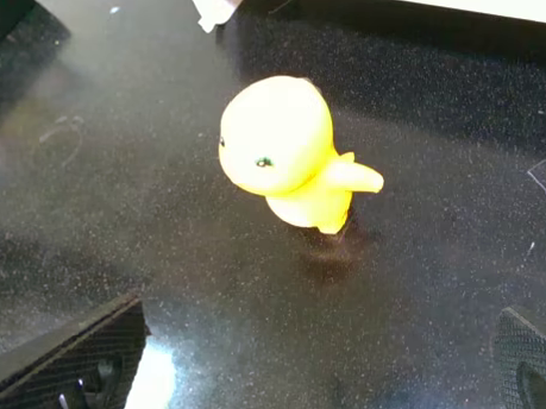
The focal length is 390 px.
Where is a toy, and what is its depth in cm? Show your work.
Position in the image: (284, 164)
Endpoints: (257, 194), (331, 120)
Span in the image = sqrt((331 - 257)**2 + (194 - 120)**2) = 105 px
Actual span ~ 5.8 cm
Depth = focal length * actual span / span in the image = 390 * 5.8 / 105 = 21.5 cm
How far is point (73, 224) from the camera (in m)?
0.37
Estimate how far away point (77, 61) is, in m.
0.48
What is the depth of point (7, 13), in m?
0.54
